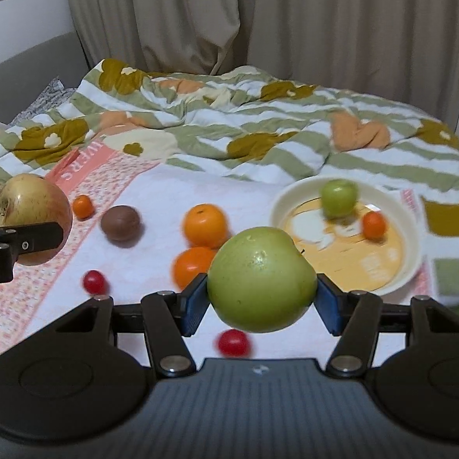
Prompt: If the picture were gradually cropped from its right side, which of the small orange at pixel (373, 224) or the kiwi would survive longer?
Response: The kiwi.

Prompt: Working right-to-left across the frame, which of the kiwi and the small orange at pixel (373, 224) gets handled last, the small orange at pixel (373, 224) or the kiwi?
Response: The kiwi.

